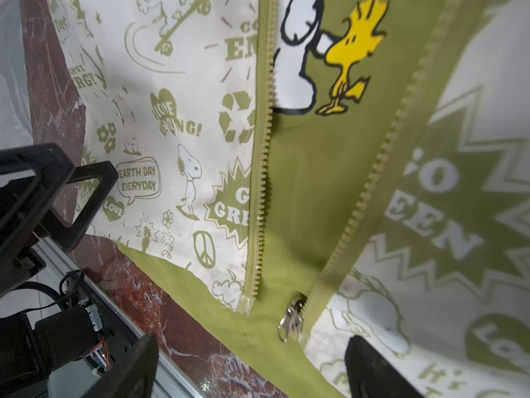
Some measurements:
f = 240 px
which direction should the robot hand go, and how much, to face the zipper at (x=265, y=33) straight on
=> right 0.4 in; up 4.4 in
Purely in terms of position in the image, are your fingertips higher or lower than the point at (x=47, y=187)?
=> lower
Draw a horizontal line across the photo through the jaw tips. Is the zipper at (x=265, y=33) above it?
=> yes
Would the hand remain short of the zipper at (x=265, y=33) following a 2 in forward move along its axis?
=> yes
